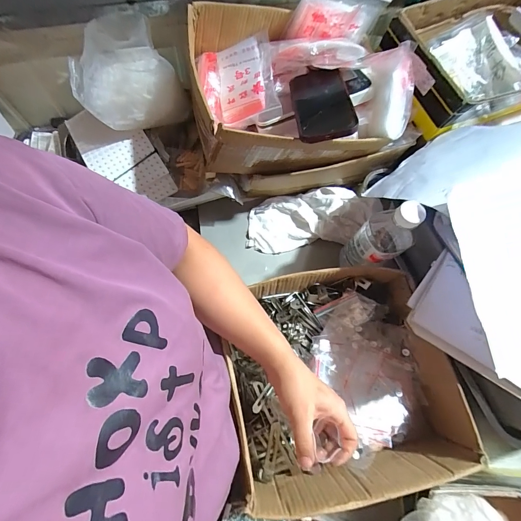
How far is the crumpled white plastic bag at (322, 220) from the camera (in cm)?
61.5
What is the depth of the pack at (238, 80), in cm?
53.5
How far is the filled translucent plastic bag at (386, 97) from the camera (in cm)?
49.3
